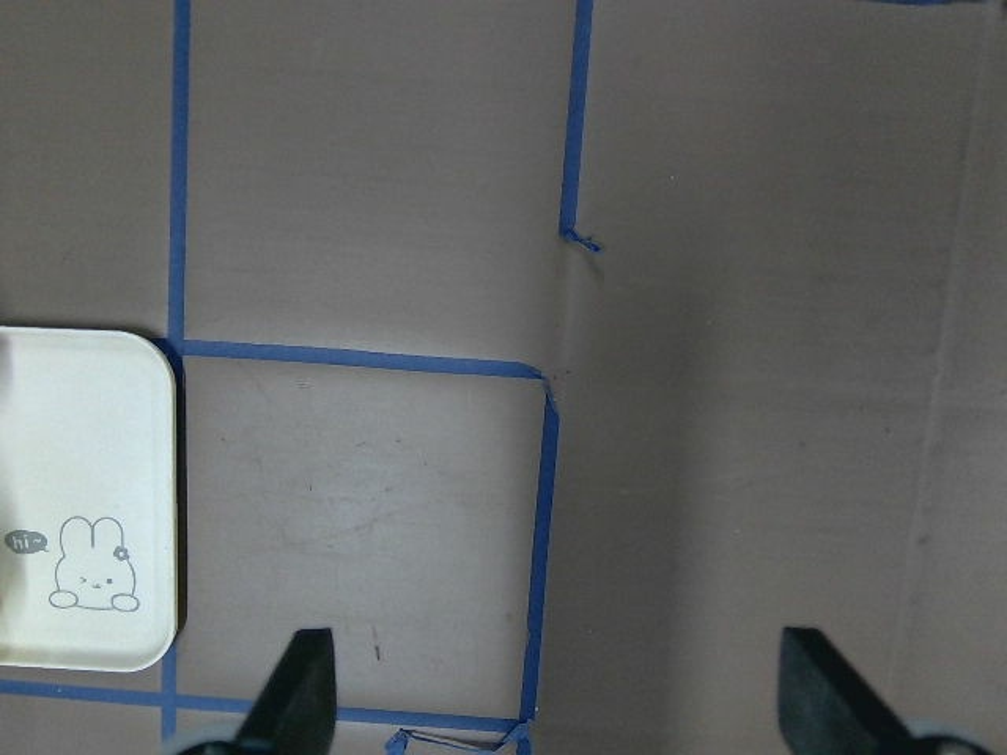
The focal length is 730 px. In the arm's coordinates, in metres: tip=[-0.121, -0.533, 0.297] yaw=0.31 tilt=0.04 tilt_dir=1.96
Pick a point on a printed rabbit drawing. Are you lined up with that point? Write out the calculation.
Printed rabbit drawing: pixel (96, 578)
Spot straight below the gripper: (532, 437)
Offset right in the image ~ -0.289 m
Offset up in the image ~ -0.088 m
Image right, in the arm's axes = (cos(yaw), sin(yaw)) = (cos(0.31), sin(0.31)) = (0.952, 0.305)
Image up, in the arm's axes = (-sin(yaw), cos(yaw)) = (-0.305, 0.952)
Move = offset right * image right + offset up * image up = -0.289 * (0.952, 0.305) + (-0.088) * (-0.305, 0.952) = (-0.248, -0.172) m
Goal = tip + move = (-0.121, -0.533) + (-0.248, -0.172) = (-0.369, -0.705) m
Distance to move = sqrt((-0.248)**2 + (-0.172)**2) = 0.302 m
Lined up (within 0.02 m)? 0.302 >= 0.02, so no
